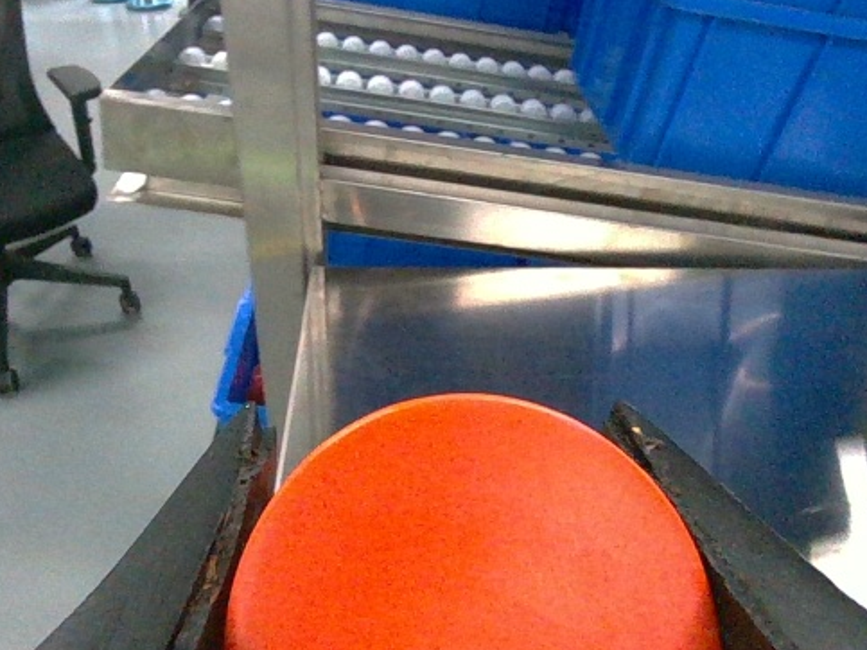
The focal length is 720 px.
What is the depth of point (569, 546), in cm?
6.6
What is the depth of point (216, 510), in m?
0.072
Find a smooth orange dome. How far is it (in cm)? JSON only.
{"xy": [464, 541], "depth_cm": 6.5}
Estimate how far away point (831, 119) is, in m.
0.655
